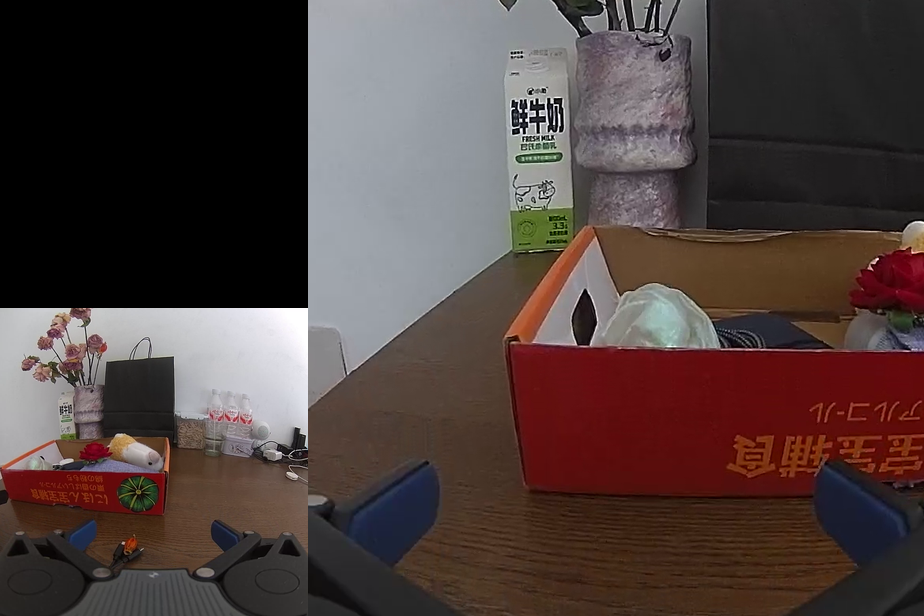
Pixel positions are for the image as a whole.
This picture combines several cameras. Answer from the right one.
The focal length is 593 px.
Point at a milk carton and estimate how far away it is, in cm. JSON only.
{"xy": [540, 150], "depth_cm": 63.2}
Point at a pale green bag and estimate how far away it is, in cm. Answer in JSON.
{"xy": [657, 317], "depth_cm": 26.7}
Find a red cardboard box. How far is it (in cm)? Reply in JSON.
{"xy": [791, 423], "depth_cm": 22.2}
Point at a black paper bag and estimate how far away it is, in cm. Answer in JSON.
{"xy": [827, 99], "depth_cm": 55.4}
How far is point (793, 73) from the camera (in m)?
0.554
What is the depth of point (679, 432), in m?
0.228
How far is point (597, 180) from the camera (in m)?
0.635
